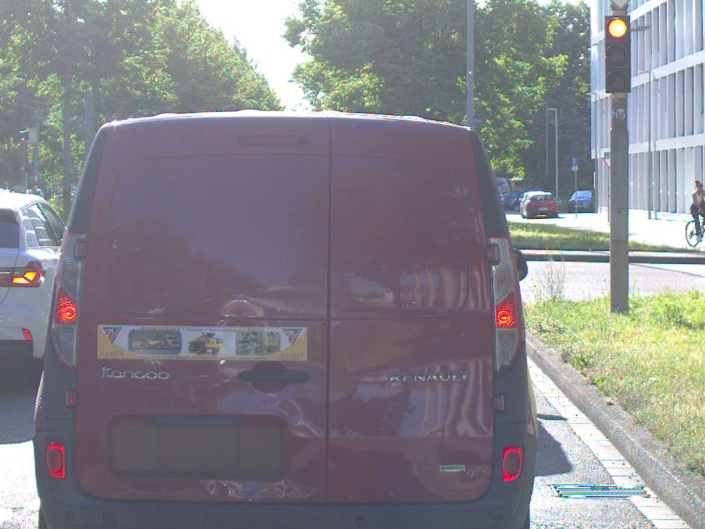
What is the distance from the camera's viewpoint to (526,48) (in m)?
68.8

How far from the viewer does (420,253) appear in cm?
752

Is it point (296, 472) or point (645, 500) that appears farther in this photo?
point (645, 500)

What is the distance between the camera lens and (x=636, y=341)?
63.2 ft

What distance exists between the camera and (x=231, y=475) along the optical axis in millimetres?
7585

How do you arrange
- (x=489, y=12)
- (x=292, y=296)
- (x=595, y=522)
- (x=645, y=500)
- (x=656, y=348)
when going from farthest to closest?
(x=489, y=12) > (x=656, y=348) > (x=645, y=500) > (x=595, y=522) > (x=292, y=296)

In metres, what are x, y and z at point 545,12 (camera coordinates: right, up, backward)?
(5.71, 7.42, -66.04)

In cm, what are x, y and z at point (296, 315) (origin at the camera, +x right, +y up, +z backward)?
(-19, -17, -748)

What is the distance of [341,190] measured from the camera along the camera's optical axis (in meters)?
7.53

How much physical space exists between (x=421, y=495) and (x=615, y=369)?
30.4ft

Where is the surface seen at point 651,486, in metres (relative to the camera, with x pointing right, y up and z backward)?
(1.58, -1.16, -11.81)

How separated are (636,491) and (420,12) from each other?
5669 centimetres

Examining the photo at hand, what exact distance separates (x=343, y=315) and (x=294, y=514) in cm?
69

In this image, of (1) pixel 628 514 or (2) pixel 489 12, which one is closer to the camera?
(1) pixel 628 514

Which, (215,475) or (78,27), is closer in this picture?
(215,475)

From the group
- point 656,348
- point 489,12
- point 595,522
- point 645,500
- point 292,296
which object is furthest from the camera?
point 489,12

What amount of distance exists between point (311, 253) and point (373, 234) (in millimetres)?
218

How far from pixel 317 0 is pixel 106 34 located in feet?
22.4

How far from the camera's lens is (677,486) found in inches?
443

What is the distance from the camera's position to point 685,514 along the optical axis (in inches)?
428

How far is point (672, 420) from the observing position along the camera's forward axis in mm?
13171

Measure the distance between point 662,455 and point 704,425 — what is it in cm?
89

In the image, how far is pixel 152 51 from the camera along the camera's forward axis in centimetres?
6853
